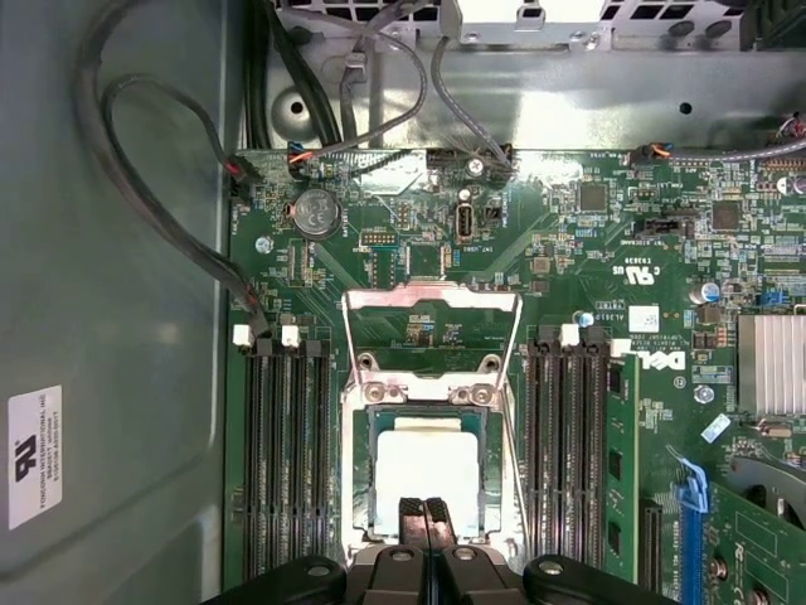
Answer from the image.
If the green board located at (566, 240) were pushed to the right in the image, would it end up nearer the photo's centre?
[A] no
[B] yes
[A]
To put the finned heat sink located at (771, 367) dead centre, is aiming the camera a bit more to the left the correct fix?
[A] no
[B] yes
[A]
